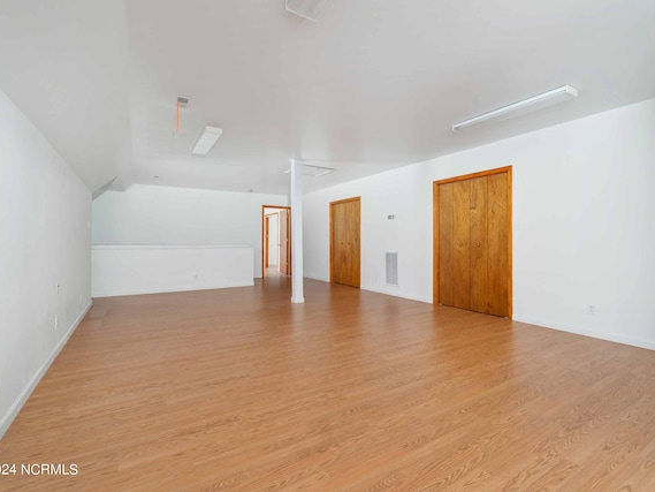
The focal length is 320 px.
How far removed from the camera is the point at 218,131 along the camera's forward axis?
4.22 meters

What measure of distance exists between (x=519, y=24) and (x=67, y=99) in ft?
10.8

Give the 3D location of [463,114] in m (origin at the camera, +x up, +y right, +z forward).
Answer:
(1.52, 1.58, 3.64)

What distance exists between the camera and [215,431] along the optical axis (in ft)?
6.41

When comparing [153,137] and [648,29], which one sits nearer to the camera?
[648,29]

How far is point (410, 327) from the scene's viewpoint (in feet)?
13.6

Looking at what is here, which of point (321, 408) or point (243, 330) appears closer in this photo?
point (321, 408)

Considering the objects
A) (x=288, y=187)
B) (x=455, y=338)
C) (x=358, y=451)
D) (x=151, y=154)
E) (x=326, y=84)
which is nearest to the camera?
(x=358, y=451)

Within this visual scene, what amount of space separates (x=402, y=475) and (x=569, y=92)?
137 inches

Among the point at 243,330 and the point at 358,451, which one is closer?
the point at 358,451

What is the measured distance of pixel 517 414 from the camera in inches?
80.7

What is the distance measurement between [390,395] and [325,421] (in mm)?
571

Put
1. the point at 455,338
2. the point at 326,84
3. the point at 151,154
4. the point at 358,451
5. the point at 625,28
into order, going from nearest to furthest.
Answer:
1. the point at 358,451
2. the point at 625,28
3. the point at 326,84
4. the point at 455,338
5. the point at 151,154

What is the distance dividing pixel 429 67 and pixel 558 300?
131 inches

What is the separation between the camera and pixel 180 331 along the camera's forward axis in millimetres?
4186

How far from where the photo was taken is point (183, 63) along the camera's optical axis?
8.77 feet

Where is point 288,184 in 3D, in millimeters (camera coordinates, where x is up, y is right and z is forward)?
(1626, -1021, 8618)

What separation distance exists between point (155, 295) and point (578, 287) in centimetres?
731

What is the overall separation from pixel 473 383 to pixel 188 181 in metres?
7.67

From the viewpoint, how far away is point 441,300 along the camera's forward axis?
18.3 ft

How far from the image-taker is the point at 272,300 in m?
6.26

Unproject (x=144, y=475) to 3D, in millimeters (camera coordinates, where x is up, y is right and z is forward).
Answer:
(-1103, -876, 1590)

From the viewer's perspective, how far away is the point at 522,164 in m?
4.35
